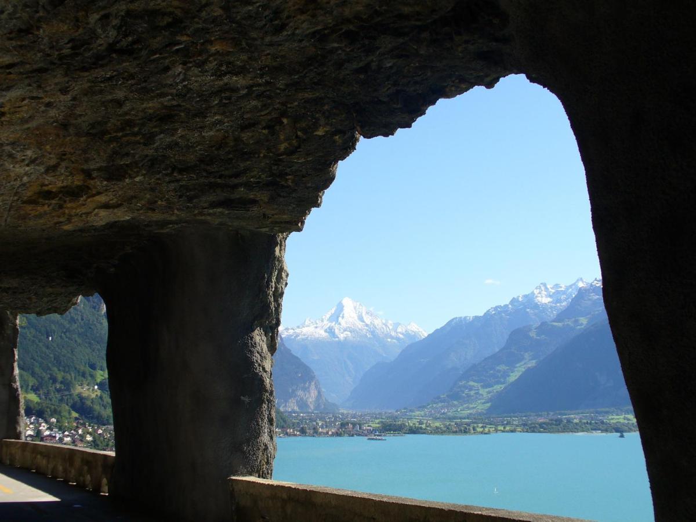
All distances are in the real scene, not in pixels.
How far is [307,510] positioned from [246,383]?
7.60 feet

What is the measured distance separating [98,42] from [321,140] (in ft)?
7.76

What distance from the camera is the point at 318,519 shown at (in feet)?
21.3

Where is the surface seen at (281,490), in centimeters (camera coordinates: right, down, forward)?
(-67, 232, 718)

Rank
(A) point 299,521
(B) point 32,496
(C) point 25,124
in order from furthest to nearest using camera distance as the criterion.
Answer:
(B) point 32,496
(A) point 299,521
(C) point 25,124

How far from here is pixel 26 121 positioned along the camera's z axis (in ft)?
16.9

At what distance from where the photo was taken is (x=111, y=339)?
11.0 meters

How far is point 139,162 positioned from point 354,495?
3.49m

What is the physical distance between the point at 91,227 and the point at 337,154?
351cm

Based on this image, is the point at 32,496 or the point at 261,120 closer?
the point at 261,120

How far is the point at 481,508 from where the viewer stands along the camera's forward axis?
17.2 ft

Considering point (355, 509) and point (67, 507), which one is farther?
point (67, 507)

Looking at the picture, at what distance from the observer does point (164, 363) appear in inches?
362

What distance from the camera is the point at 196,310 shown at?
28.9 feet

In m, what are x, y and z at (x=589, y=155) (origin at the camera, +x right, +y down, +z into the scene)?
(1.25, -0.55, 3.66)

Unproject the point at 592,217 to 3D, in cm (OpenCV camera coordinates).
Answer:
(127, -22, 368)

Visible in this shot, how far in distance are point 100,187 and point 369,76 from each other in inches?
116

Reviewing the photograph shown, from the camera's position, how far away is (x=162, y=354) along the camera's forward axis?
30.4 ft

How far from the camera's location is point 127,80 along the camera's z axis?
4.86 meters

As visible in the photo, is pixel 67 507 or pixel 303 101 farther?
pixel 67 507

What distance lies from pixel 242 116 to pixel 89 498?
7881 millimetres

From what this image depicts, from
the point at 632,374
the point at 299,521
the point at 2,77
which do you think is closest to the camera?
the point at 632,374

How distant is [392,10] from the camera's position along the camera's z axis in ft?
14.4
